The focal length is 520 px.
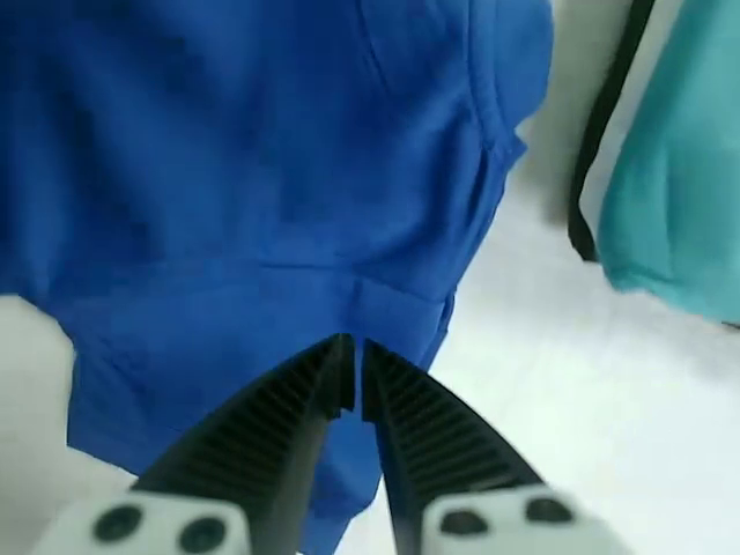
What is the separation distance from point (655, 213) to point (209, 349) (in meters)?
0.15

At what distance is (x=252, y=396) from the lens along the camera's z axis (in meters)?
0.11

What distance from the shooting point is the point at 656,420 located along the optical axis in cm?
21.0

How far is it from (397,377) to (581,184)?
108 millimetres

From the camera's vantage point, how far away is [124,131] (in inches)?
6.81

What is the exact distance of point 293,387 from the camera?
0.11m

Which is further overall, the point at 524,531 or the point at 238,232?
the point at 238,232

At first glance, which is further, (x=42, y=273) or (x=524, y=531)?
(x=42, y=273)

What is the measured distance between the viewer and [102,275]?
17.8 centimetres

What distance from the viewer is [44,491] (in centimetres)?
19.2

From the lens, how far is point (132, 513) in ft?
0.23

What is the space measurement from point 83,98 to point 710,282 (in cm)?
19.7

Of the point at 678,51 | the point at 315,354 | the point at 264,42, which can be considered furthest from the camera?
the point at 264,42

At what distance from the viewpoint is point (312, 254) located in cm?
18.6

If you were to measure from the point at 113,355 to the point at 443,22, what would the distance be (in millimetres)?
162

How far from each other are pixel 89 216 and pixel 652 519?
0.25 m

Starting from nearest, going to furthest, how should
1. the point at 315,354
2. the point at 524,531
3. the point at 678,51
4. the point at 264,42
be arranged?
the point at 524,531, the point at 315,354, the point at 678,51, the point at 264,42

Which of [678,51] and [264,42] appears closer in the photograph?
[678,51]

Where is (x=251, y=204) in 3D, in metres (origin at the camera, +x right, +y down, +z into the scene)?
(-0.045, -0.026, 0.181)

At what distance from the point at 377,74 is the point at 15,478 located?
0.643 ft

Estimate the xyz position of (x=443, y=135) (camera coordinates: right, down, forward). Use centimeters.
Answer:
(2.2, -5.0, 18.4)

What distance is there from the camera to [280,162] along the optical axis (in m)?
0.18

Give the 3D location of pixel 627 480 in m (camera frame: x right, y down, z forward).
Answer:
(0.100, 0.082, 0.213)
